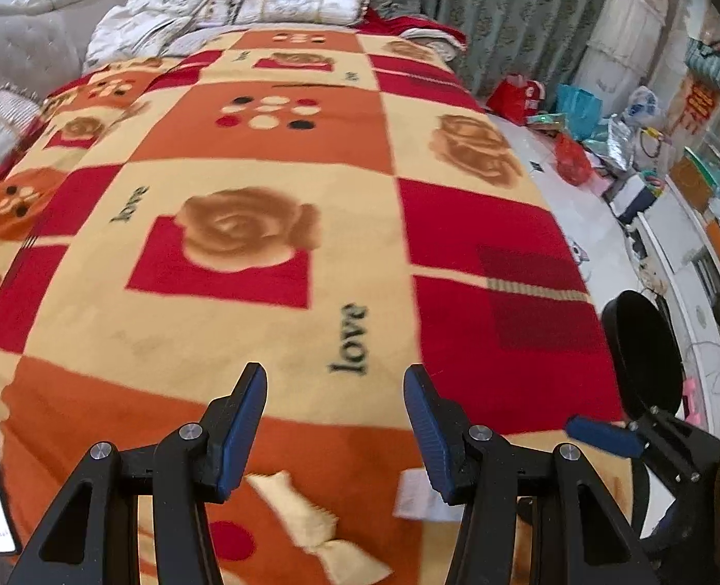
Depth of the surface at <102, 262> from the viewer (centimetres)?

22.3 centimetres.

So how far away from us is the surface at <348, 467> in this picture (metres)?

0.176 metres.

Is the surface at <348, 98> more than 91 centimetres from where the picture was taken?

No.

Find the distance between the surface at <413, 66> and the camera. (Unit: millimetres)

606 millimetres.

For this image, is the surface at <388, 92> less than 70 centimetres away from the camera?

Yes.

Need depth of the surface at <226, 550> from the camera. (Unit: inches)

5.2 inches.

